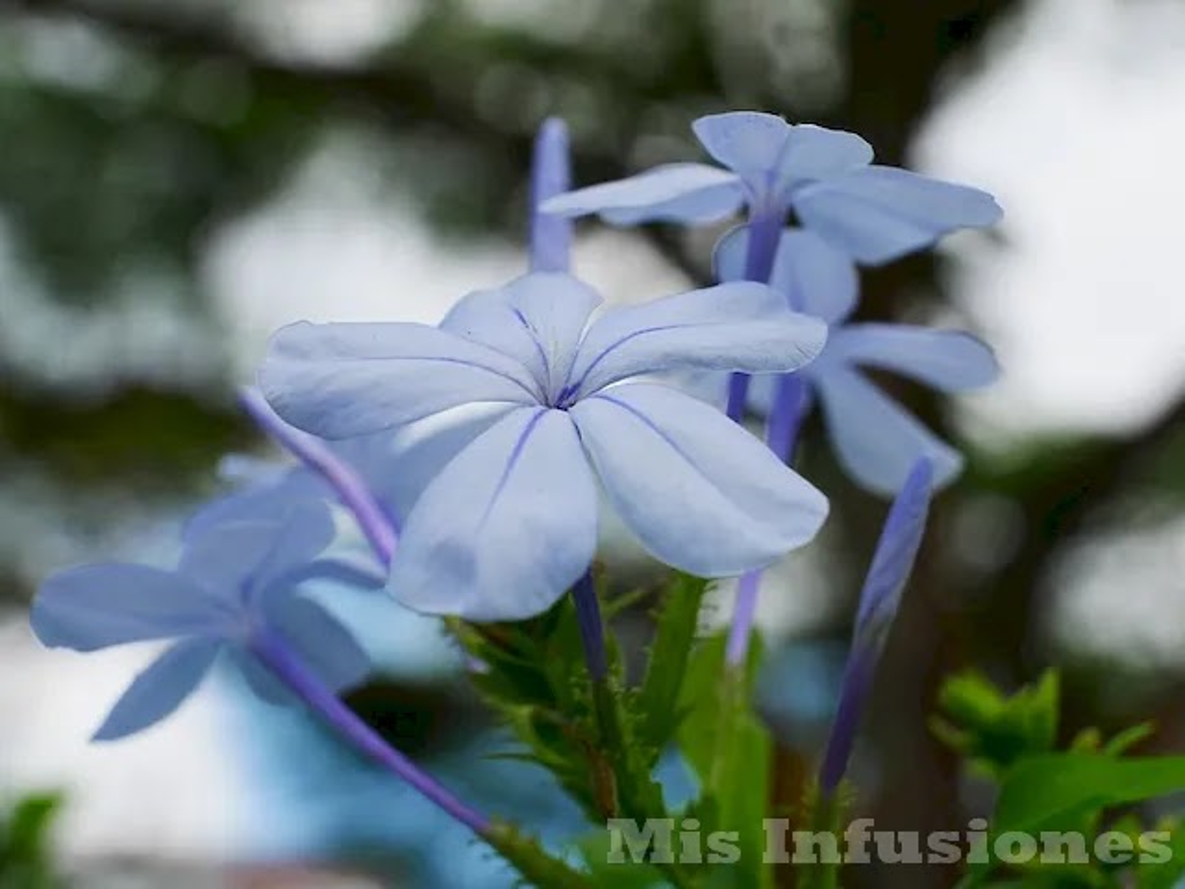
* **line length the five-petaled flower at x=561, y=434 to the thin purple tube stalk at x=878, y=617:** 0.02m
* **line length the flower petal at x=382, y=375 to the purple flower stem at x=784, y=449:** 0.04m
* **line length point x=741, y=515 to the flower cluster at x=567, y=439:** 0.01m
* **line length point x=528, y=567 to point x=139, y=612:** 0.03m
